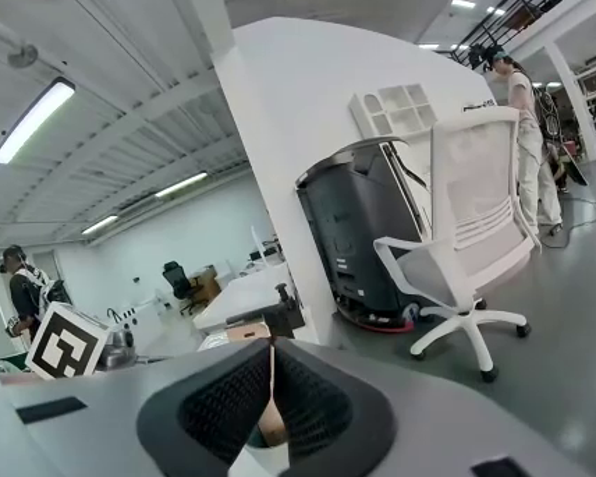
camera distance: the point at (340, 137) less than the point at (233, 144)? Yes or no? yes
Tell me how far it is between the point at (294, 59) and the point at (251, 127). about 1.66 metres
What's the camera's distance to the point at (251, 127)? about 1.47 metres
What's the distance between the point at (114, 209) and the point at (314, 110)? about 4.95 metres
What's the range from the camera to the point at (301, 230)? about 1.53 metres
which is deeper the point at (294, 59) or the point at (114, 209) the point at (114, 209)
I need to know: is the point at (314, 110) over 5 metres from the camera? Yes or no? no
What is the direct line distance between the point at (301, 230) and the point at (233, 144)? about 2.90 metres
